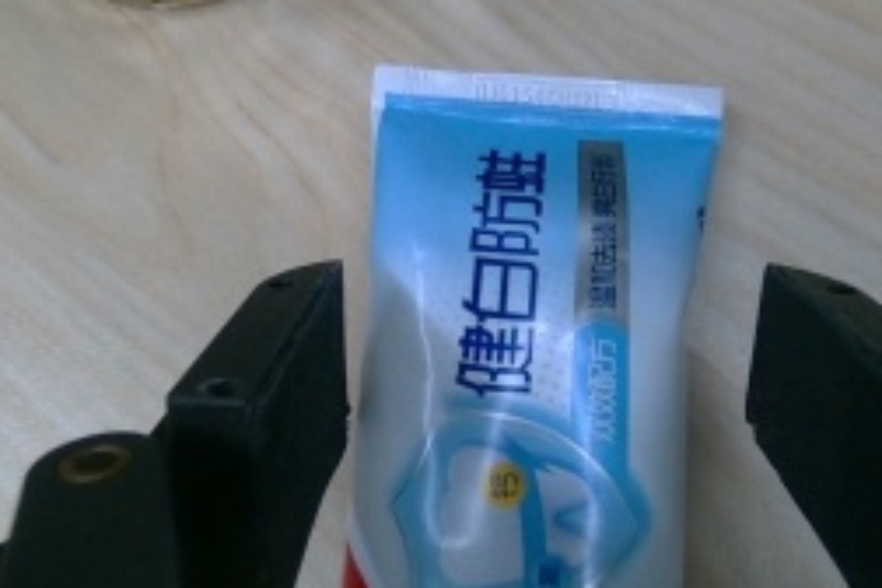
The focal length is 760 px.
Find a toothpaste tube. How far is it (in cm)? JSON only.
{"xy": [540, 173], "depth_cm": 11.9}
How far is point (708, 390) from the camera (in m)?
0.12
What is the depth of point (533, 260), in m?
0.11
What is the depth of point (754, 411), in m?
0.11
